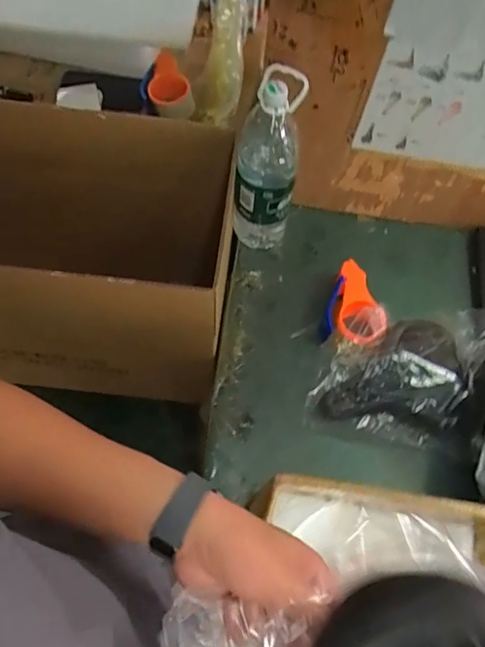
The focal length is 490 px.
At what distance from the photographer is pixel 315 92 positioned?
700 millimetres

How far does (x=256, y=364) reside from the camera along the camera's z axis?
81.9 cm

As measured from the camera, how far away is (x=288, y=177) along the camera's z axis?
0.739 meters

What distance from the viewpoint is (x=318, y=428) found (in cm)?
78.3

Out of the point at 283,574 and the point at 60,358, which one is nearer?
the point at 283,574

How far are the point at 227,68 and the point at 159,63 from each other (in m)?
0.130

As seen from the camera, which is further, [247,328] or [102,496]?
[247,328]

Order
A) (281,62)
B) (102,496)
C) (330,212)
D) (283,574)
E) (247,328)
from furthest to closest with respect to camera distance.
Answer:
1. (330,212)
2. (247,328)
3. (281,62)
4. (102,496)
5. (283,574)

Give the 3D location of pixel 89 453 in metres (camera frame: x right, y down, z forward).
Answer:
(-0.121, 0.103, 0.387)

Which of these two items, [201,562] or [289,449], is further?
[289,449]

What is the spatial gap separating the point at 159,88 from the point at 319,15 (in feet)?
1.215

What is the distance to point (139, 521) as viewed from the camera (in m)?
0.385

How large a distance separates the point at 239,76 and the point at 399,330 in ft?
1.708

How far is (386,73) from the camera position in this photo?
67.2 cm

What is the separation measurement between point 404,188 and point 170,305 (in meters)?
0.476

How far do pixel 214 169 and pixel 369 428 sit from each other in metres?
0.529

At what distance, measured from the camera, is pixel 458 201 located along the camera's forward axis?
2.854 feet

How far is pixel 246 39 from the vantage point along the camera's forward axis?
0.925m

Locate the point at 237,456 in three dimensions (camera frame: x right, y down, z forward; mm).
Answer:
(-8, 210, 771)

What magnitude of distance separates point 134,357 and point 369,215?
50.9cm

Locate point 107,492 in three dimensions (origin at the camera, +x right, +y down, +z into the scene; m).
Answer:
(-0.106, 0.132, 0.385)

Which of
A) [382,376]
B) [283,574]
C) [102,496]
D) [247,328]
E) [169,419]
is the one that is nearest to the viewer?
[283,574]

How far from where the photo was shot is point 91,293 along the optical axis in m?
0.668
